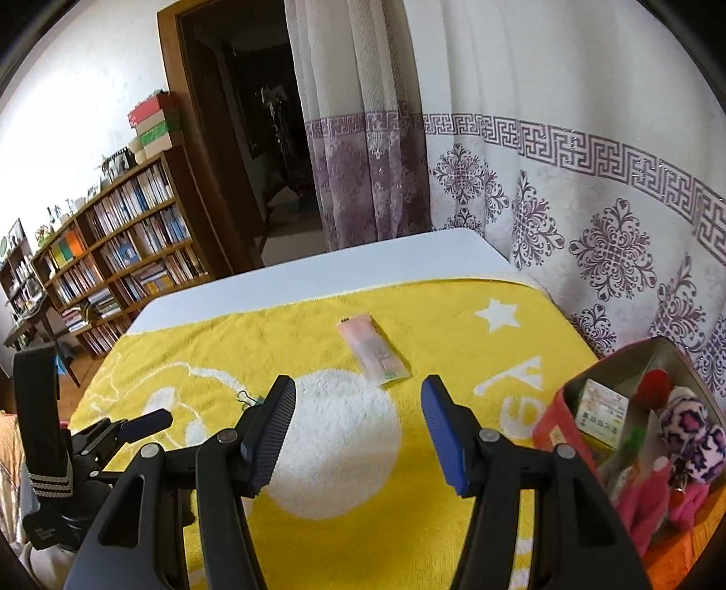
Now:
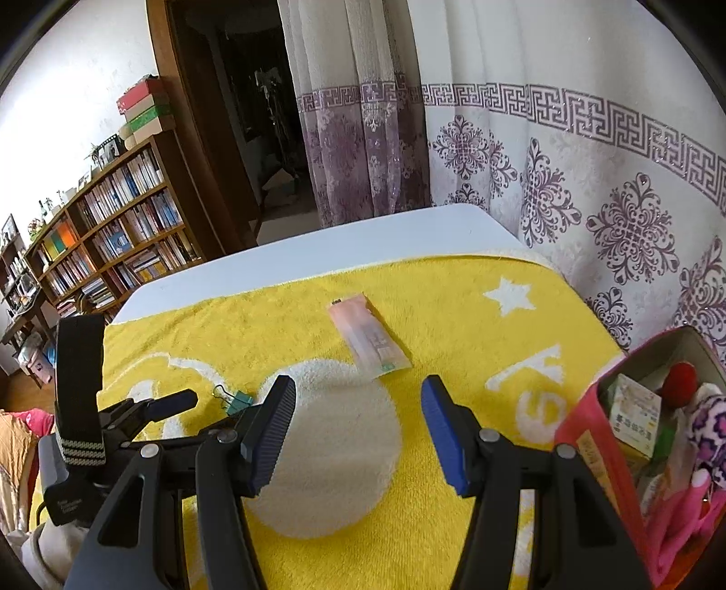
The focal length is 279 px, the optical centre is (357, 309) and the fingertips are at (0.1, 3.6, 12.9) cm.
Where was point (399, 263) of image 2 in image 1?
[400, 285]
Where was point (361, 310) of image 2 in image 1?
[366, 327]
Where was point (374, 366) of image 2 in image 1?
[378, 375]
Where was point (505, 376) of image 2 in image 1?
[491, 383]
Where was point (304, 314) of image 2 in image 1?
[316, 330]
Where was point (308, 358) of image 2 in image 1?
[321, 368]
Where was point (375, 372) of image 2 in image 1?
[380, 380]
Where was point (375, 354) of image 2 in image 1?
[379, 364]
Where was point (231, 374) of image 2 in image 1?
[251, 382]
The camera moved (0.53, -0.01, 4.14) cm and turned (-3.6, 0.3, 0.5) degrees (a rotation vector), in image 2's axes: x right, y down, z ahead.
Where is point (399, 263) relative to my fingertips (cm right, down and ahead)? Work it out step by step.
Same point in image 1: (400, 285)
Lens distortion: small
With the camera's turn undone = (400, 285) rotated by (3.6, -0.3, -0.5) degrees = (399, 267)
Parallax in y = 267 - 263 = 4 px, too small to triangulate
Estimated depth ≈ 34.2 cm
Right of the camera ≈ 5.3 cm
Down from the camera ≈ -5.8 cm
Offset = (right, down, depth) - fingertips = (5.3, -5.8, 34.2) - (0.1, 3.6, 12.9) = (5.2, -9.4, 21.3) cm
Would closing now pinch that exact spot? no
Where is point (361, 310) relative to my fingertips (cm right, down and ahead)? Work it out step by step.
Same point in image 1: (366, 327)
Lens distortion: small
With the camera's turn undone = (366, 327) rotated by (3.6, -0.3, -0.5) degrees = (365, 309)
Parallax in x = 365 - 361 = 4 px, too small to triangulate
Estimated depth ≈ 28.5 cm
Right of the camera = (x - centre x) · depth / focal length = (361 - 357) · 28.5 / 279 = 0.4 cm
Down from the camera = (y - centre y) · depth / focal length = (310 - 309) · 28.5 / 279 = 0.1 cm
Offset = (right, down, depth) - fingertips = (0.4, 0.1, 28.5) - (0.1, 3.6, 12.9) = (0.3, -3.5, 15.6) cm
Would closing now pinch that exact spot? no
